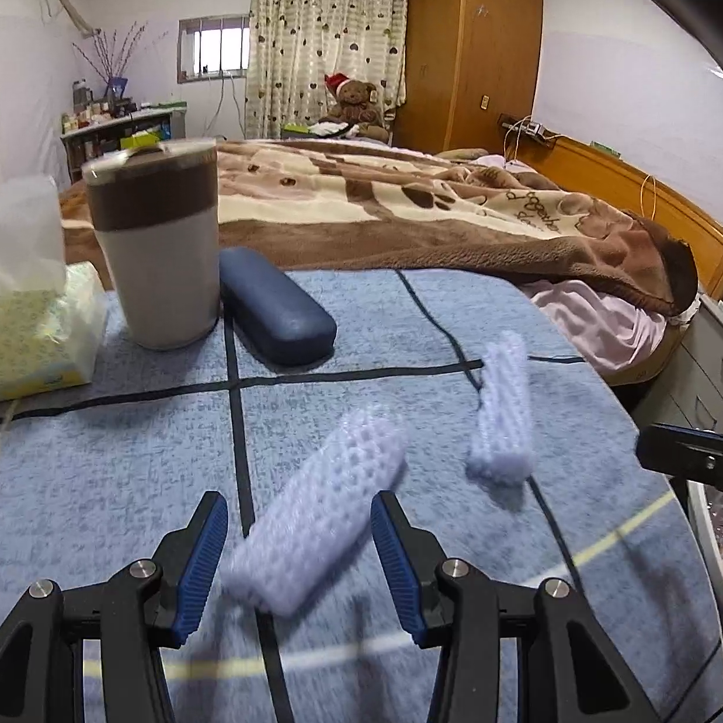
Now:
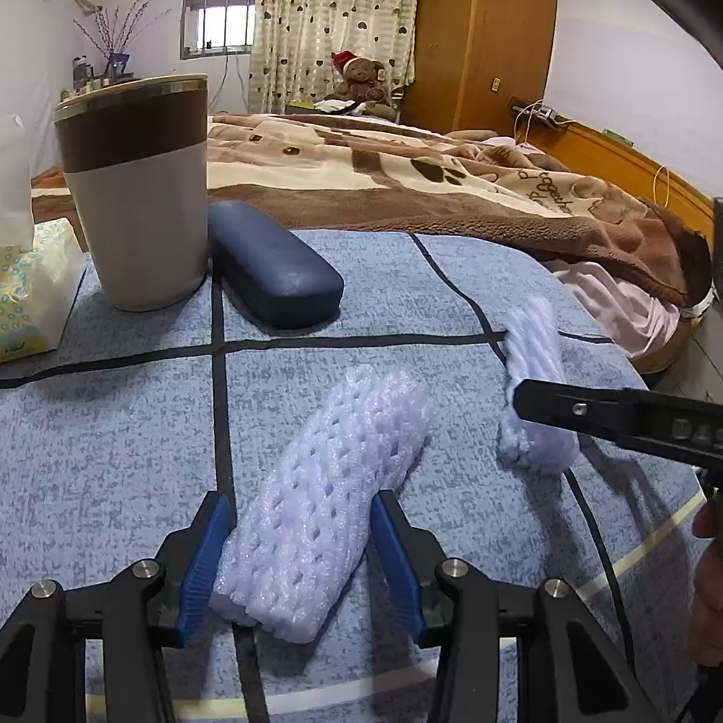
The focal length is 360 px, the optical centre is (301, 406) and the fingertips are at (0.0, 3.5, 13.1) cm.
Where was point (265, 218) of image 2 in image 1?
[267, 265]
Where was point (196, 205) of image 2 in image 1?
[209, 256]
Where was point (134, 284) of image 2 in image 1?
[158, 327]
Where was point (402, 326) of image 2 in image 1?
[386, 361]
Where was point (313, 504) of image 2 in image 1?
[315, 510]
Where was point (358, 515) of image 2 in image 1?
[350, 518]
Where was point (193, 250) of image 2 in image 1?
[207, 296]
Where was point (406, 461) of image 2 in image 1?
[390, 474]
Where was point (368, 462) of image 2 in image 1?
[358, 477]
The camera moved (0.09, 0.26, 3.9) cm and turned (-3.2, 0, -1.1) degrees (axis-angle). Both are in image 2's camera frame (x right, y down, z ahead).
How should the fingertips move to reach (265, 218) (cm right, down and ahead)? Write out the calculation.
Same point in image 1: (267, 265)
Lens distortion: too large to triangulate
Depth by eye ≈ 23.2 cm
Right of the camera ≈ -2.6 cm
Down from the camera ≈ -13.5 cm
Offset = (right, down, depth) - fingertips = (-2.6, -13.5, 23.2) - (0.0, 3.5, 13.1) = (-2.6, -17.0, 10.1) cm
Would closing now pinch that exact spot? no
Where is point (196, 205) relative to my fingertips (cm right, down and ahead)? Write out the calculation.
Same point in image 1: (209, 256)
Lens distortion: too large to triangulate
Depth by eye ≈ 16.8 cm
Right of the camera ≈ -5.7 cm
Down from the camera ≈ -11.0 cm
Offset = (right, down, depth) - fingertips = (-5.7, -11.0, 16.8) - (0.0, 3.5, 13.1) = (-5.7, -14.5, 3.7) cm
Would closing now pinch that exact spot? no
